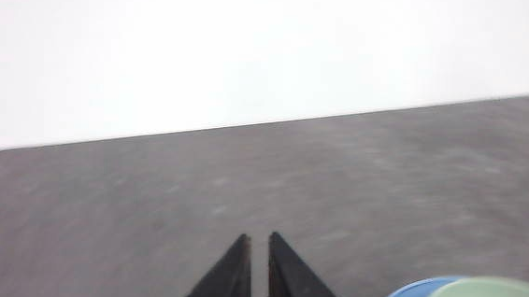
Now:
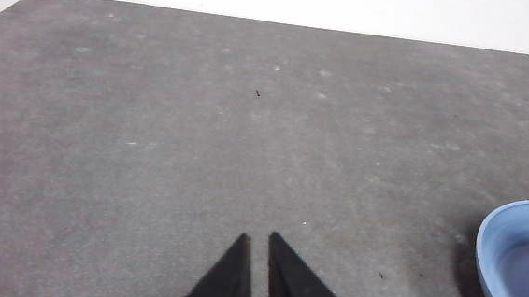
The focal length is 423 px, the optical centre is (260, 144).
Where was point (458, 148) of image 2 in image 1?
[345, 235]
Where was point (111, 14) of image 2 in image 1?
out of view
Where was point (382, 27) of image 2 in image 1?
[265, 116]
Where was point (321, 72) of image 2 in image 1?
[215, 182]
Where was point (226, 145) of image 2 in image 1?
out of view
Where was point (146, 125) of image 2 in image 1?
out of view
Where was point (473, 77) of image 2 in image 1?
[350, 149]
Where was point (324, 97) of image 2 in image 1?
[221, 211]
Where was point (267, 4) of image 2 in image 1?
[155, 120]
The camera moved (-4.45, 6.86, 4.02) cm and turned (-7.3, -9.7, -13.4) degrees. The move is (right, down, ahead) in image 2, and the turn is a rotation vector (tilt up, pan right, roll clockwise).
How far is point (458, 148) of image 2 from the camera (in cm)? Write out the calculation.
Match in image 1: (345, 235)
Lens distortion: small
Without the rotation = (345, 235) rotated by (7.3, 9.7, 13.4) degrees = (401, 209)
Shift in y = 209 − 148 = 61 px
Pixels from centre = 209 − 144 = 65 px
Depth = (focal length × move down − pixels from centre × move ahead) / shift = (423 × 6.86 − 65 × 4.02) / 61 = (2901.78 − 261.3) / 61 = 2640.48 / 61 = 43.3 cm
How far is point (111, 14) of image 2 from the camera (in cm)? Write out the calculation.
Match in image 1: out of view, so can't triangulate
Depth ≈ 63.4 cm
